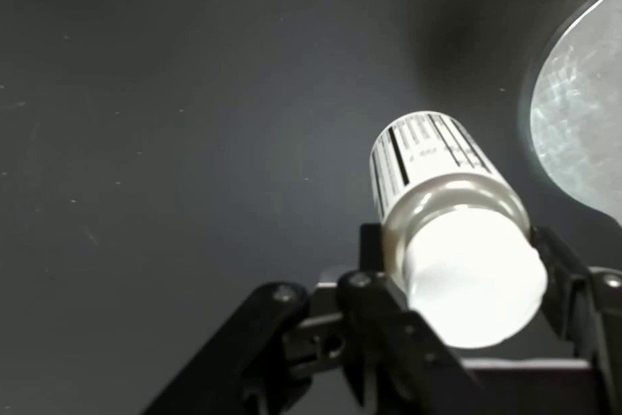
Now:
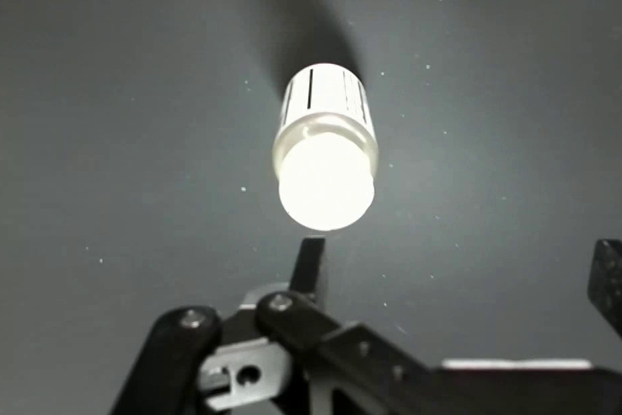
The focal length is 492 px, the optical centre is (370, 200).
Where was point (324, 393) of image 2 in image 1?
on the gripper
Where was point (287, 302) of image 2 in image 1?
on the gripper
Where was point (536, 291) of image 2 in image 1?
[226, 237]
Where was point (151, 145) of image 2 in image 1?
out of view
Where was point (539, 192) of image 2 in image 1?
[219, 117]
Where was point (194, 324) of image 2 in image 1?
on the gripper
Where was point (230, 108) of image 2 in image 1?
out of view
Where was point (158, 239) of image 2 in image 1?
out of view
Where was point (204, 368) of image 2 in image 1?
on the gripper
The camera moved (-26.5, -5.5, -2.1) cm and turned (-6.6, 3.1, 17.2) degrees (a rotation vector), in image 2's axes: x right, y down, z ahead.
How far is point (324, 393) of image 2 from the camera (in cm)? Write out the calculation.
Same point in image 1: it moves with the camera, so can't triangulate
Depth by eye ~ 9.5 cm
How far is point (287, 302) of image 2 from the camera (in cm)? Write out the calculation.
Same point in image 1: it moves with the camera, so can't triangulate
Depth by eye ~ 11.4 cm
